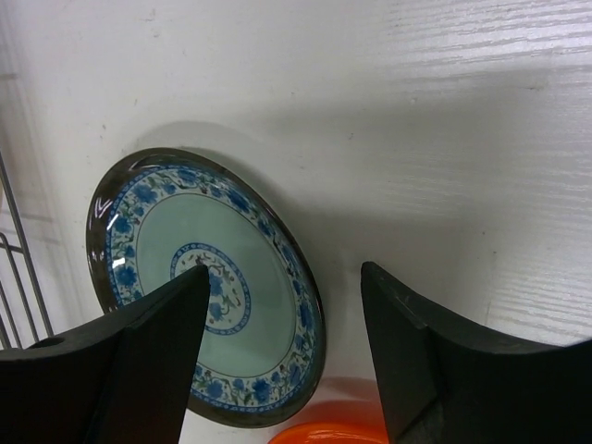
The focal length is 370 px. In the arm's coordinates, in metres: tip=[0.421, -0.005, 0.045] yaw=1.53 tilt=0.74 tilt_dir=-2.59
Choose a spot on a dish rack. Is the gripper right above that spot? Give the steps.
Dish rack: pixel (11, 249)
Going straight down, the gripper lands at: (294, 264)
Offset right in the picture ≈ -0.247 m
Offset up in the picture ≈ -0.032 m, ignoring height (the point only appears above the landing spot because of the viewpoint)
Picture right, in the arm's axes = (cos(yaw), sin(yaw)) = (cos(1.53), sin(1.53)) = (0.041, 0.999)
Picture up, in the arm's axes = (-sin(yaw), cos(yaw)) = (-0.999, 0.041)
Move = offset right × picture right + offset up × picture up = -0.247 × (0.041, 0.999) + (-0.032) × (-0.999, 0.041) = (0.022, -0.248) m
Goal = tip + move = (0.421, -0.005) + (0.022, -0.248) = (0.443, -0.253) m
Distance to move = √(0.022² + (-0.248)²) = 0.249 m
Lined up (within 0.02 m)? 0.249 ≥ 0.02, so no
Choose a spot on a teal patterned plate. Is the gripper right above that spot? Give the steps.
Teal patterned plate: pixel (169, 212)
Going straight down, the gripper lands at: (294, 264)
Offset right in the picture ≈ -0.078 m
Offset up in the picture ≈ 0.014 m
Picture right, in the arm's axes = (cos(yaw), sin(yaw)) = (cos(1.53), sin(1.53)) = (0.041, 0.999)
Picture up, in the arm's axes = (-sin(yaw), cos(yaw)) = (-0.999, 0.041)
Move = offset right × picture right + offset up × picture up = -0.078 × (0.041, 0.999) + 0.014 × (-0.999, 0.041) = (-0.017, -0.077) m
Goal = tip + move = (0.421, -0.005) + (-0.017, -0.077) = (0.404, -0.082) m
Distance to move = √((-0.017)² + (-0.077)²) = 0.079 m
Lined up (within 0.02 m)? 0.079 ≥ 0.02, so no
